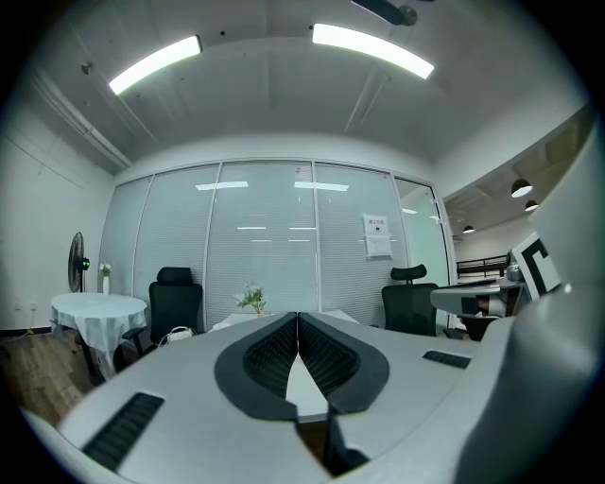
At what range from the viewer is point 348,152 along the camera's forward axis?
1.65 metres

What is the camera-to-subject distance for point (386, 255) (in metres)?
1.42

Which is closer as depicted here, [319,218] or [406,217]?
[319,218]

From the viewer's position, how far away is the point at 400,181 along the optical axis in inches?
66.82

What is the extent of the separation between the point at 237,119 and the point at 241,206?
1.49 metres

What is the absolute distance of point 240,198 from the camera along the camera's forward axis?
139.1cm

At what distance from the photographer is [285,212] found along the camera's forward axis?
1.41m

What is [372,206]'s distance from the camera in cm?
152.4

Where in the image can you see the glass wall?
(265,247)

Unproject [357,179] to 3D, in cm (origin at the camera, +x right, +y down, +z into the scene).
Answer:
(70.0, -76.9, 158.4)

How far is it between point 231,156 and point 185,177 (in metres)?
0.63

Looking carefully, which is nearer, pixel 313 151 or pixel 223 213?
pixel 223 213

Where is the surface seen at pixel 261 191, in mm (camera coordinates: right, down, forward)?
(-410, -536, 1429)

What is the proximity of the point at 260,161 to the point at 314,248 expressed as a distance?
1.17 metres

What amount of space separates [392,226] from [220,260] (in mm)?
1898

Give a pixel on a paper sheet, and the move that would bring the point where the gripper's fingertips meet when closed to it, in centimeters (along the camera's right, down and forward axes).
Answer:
(378, 240), offset (84.5, -7.0, 132.8)

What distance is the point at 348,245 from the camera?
1.40 meters

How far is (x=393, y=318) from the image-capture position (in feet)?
3.38

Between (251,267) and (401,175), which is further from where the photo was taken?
(401,175)
